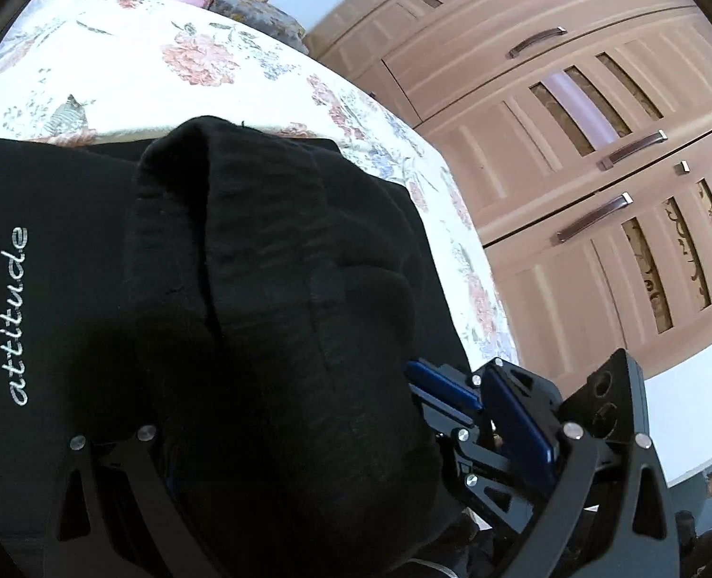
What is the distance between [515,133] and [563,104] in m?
0.155

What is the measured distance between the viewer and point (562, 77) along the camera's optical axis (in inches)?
16.85

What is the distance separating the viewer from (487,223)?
0.587 metres

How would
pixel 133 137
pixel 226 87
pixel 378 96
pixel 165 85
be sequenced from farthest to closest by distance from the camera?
pixel 378 96, pixel 226 87, pixel 165 85, pixel 133 137

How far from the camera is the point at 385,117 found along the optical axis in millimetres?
452

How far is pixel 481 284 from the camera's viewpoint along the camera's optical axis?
0.489 m

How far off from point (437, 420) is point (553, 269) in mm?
501

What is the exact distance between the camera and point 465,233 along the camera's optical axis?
1.725 feet

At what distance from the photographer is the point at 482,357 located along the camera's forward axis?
1.250 ft

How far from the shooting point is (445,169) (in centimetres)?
62.0

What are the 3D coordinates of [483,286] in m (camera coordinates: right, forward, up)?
(0.228, 0.495, 0.005)

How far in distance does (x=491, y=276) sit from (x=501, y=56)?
0.612 m

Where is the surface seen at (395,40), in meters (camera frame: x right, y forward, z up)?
(0.136, 0.768, 0.898)

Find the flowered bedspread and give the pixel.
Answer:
[126,71]

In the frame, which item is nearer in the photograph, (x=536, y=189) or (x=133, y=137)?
(x=133, y=137)

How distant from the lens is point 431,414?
0.506 ft

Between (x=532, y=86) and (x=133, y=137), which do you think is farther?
(x=532, y=86)

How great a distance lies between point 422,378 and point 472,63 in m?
0.846
